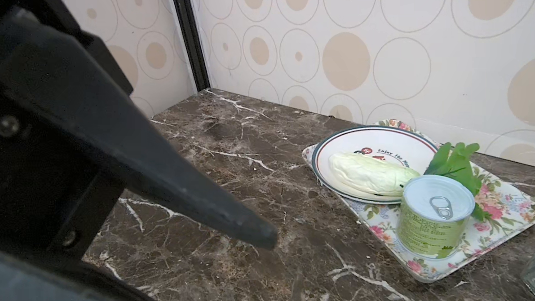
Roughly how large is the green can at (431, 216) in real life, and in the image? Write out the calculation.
Actual size ≈ 9.3 cm
Opposite edges: (416, 254), (447, 177)
Size in pixels = sqrt((447 - 416)^2 + (254 - 177)^2) = 83 px
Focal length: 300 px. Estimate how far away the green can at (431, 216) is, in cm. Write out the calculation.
Distance from the camera = focal length * actual size / size in pixels = 300 * 9.3 / 83 = 33.6 cm
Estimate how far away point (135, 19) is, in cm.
69.4
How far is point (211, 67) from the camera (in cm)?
83.9
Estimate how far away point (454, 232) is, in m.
0.328
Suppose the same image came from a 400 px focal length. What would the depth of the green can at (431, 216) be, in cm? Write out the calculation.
Distance from the camera = focal length * actual size / size in pixels = 400 * 9.3 / 83 = 44.8 cm
